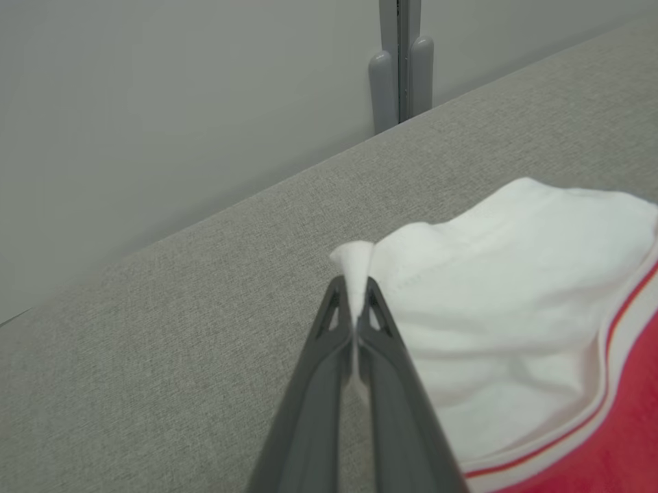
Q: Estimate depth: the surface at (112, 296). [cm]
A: about 22.4 cm
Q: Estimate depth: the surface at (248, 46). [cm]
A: about 42.6 cm
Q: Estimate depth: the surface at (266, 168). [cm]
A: about 57.9 cm
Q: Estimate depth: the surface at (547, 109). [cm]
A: about 23.4 cm
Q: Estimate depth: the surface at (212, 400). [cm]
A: about 16.7 cm
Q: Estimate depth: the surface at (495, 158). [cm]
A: about 21.6 cm
